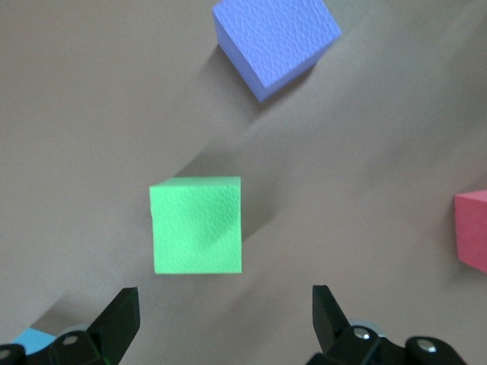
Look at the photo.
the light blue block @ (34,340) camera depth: 261 millimetres
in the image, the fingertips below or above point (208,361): above
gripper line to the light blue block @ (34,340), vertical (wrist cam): down 91 millimetres
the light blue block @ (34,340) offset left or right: left 177 millimetres
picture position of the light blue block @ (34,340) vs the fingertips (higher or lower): lower
